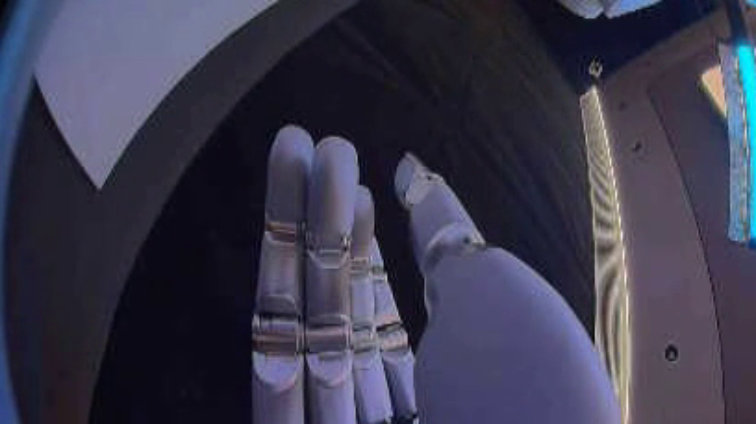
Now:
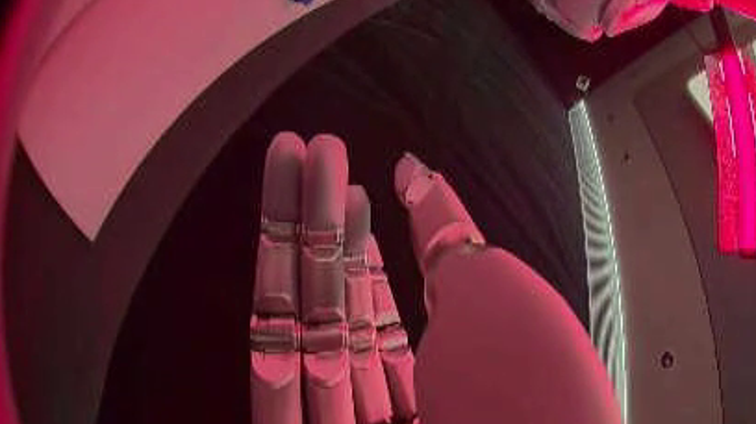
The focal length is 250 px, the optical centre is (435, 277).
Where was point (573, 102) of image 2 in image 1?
[585, 88]
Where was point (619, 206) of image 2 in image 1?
[629, 197]
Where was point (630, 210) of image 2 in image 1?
[640, 201]
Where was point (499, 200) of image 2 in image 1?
[509, 183]
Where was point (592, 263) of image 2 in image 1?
[599, 253]
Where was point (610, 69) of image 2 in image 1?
[624, 56]
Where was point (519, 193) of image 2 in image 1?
[529, 177]
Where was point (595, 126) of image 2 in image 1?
[607, 114]
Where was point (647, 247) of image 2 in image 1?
[656, 240]
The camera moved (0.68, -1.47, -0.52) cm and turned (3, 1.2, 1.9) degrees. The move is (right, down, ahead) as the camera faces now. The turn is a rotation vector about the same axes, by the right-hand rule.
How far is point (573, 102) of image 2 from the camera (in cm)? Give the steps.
Same point in image 1: (585, 88)
Lens distortion: too large to triangulate
Depth ~ 246.2 cm
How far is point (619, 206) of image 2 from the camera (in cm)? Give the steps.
Same point in image 1: (629, 197)
Lens distortion: too large to triangulate
Depth ~ 159.1 cm
